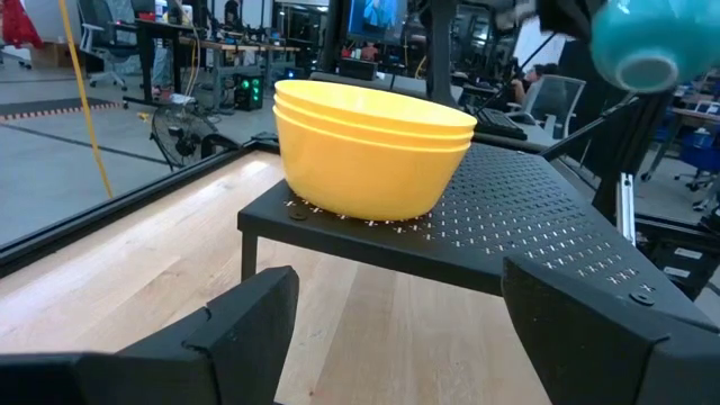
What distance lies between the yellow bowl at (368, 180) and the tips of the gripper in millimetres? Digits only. 88
